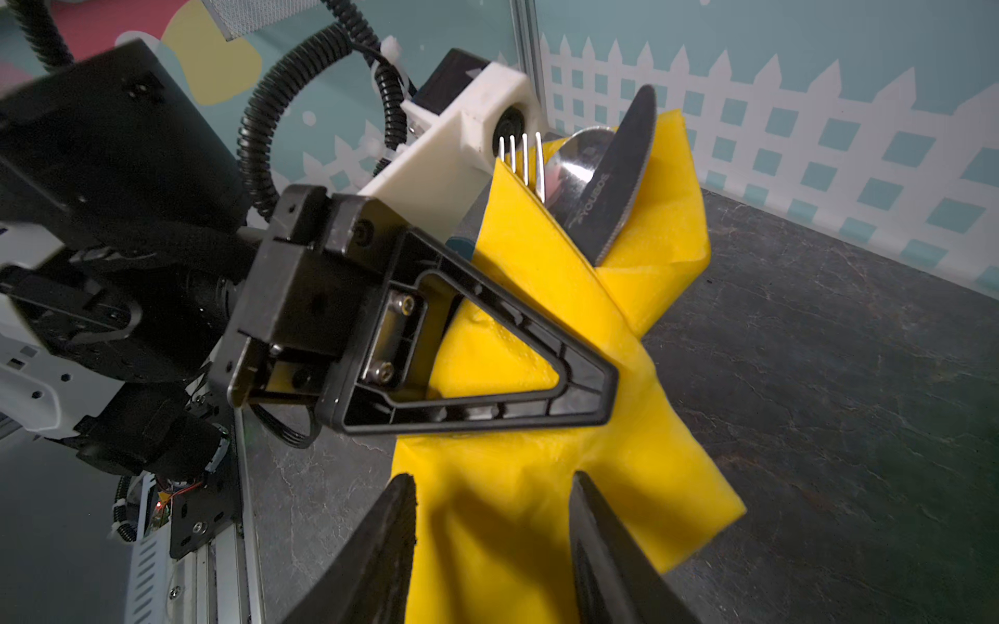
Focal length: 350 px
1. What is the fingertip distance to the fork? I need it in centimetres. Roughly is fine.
11 cm.
